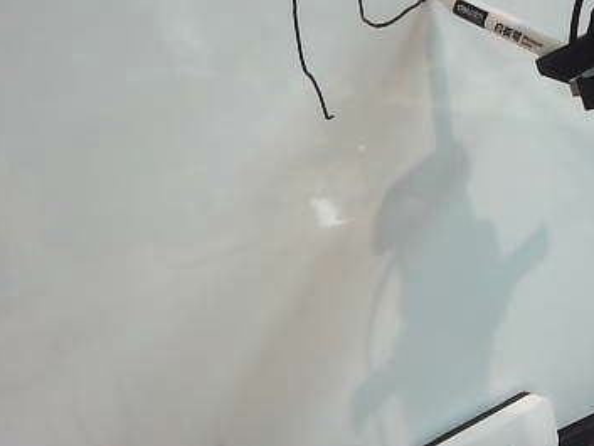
The point at (192, 19) — depth in meters? Reply in plain English.
In camera coordinates, the point at (192, 19) has a depth of 0.491 meters.
Work out which of the point at (187, 142) and the point at (433, 212) is closer to the camera. Reply in plain English.
Depth-wise, of the point at (187, 142) and the point at (433, 212), the nearer is the point at (187, 142).
In this image, is the point at (485, 73) over 0.3 meters away from the camera? Write 1 for yes and 0 for no.
1
What's the distance to the point at (342, 423) from the camera position in meters? Reply in plain English.
The scene depth at the point at (342, 423) is 0.597 meters.
What's the camera's distance to the point at (167, 164) in meters? Reply in plain English.
The point at (167, 164) sits 0.506 meters from the camera.
Work out how far the point at (323, 352) is from the camera's viewpoint. Report lengths in meters. Reply in plain English.
From where the picture was taken, the point at (323, 352) is about 0.578 meters away.
